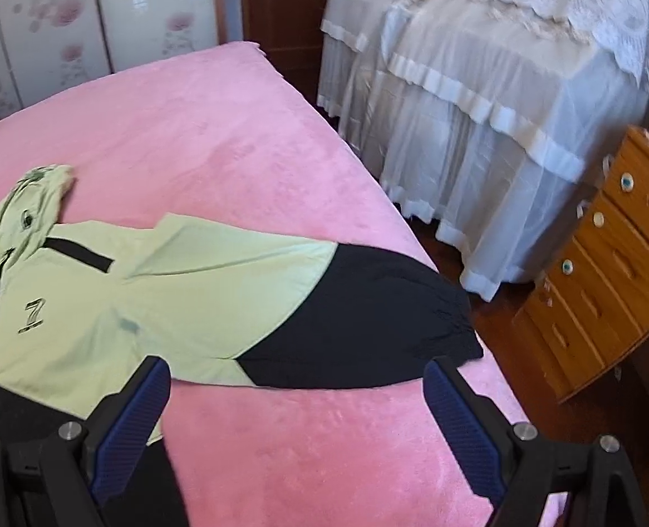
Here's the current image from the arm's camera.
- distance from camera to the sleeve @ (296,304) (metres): 0.382
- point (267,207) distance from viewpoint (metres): 0.484
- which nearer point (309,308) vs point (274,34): point (309,308)
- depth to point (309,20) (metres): 2.310
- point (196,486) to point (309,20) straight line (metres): 3.033
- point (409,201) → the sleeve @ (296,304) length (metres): 0.908
